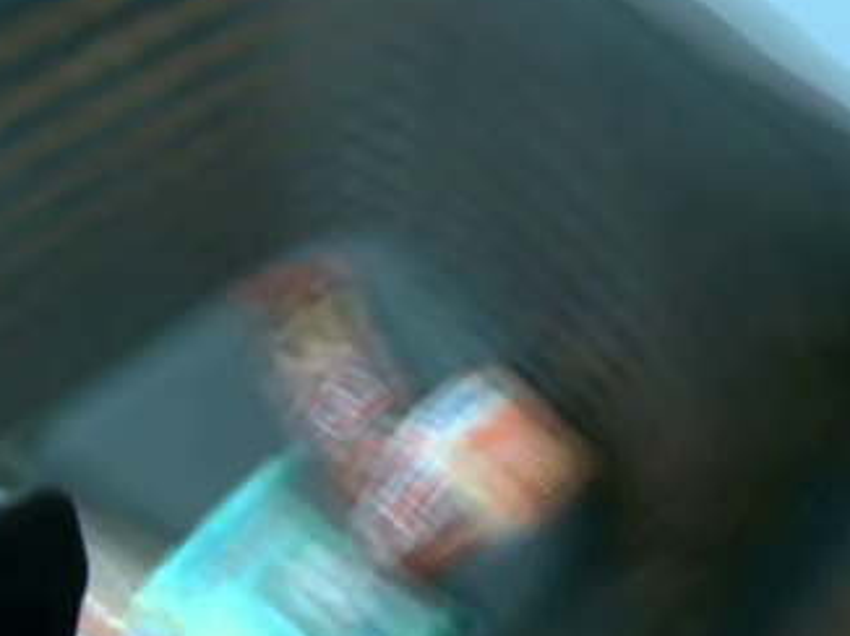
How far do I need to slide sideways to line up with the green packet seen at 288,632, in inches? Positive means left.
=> +3.2
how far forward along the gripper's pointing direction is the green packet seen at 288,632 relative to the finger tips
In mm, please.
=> 174
